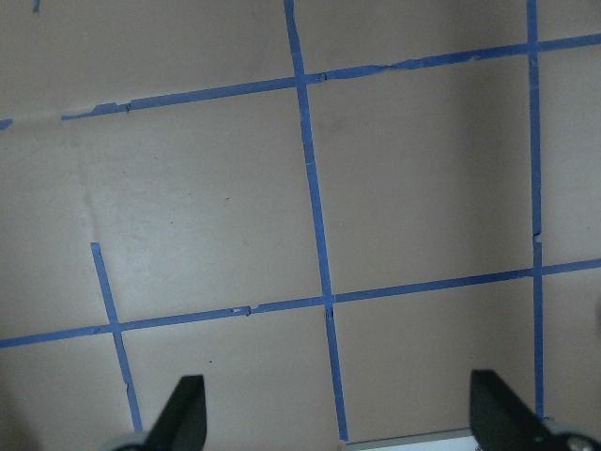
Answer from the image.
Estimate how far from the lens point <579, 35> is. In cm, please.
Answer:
roughly 43.8 cm
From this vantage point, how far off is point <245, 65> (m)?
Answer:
roughly 0.443 m
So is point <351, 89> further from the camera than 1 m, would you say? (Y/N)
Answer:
N
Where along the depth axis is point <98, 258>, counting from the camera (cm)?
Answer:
roughly 48.5 cm
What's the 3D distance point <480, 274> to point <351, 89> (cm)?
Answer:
roughly 25.0 cm
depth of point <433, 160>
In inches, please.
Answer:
roughly 18.3 in
